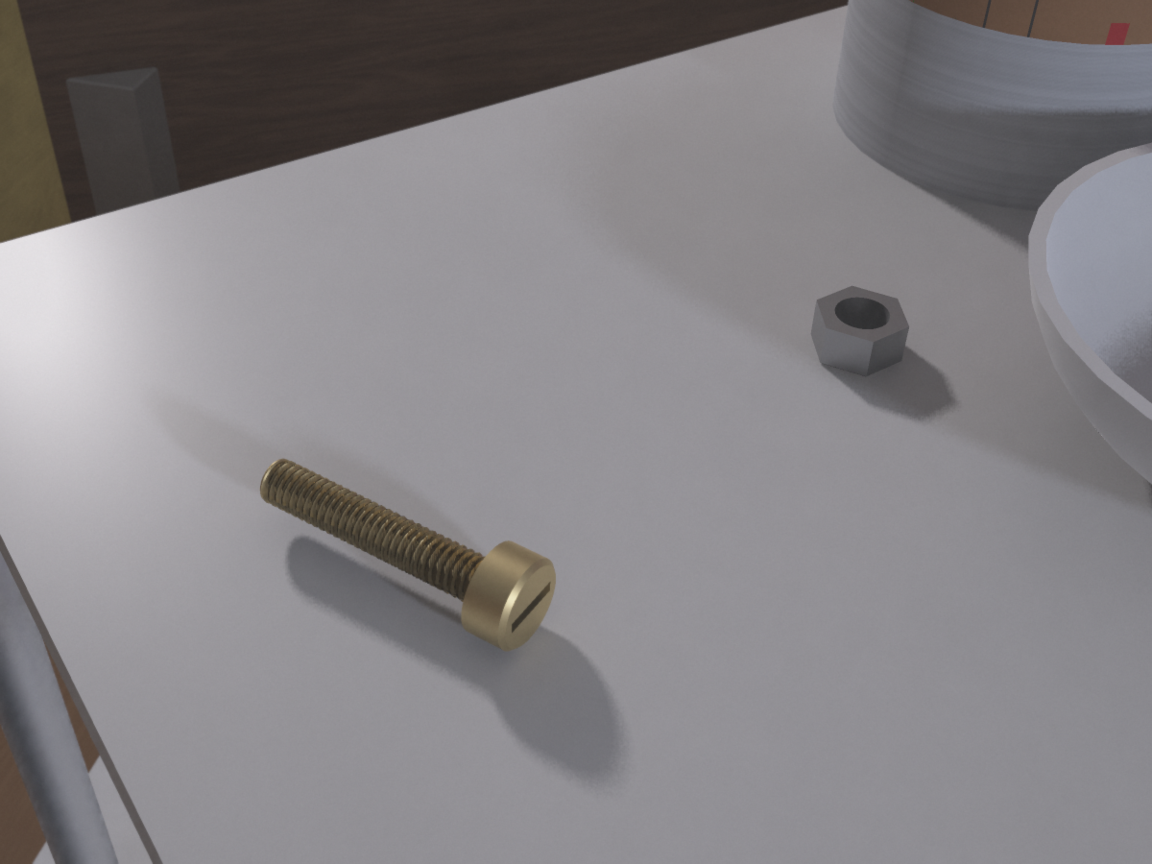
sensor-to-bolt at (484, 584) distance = 20 centimeters
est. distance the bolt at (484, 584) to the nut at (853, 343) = 10 centimeters
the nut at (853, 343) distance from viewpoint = 26 centimeters
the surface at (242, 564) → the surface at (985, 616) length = 12 centimeters
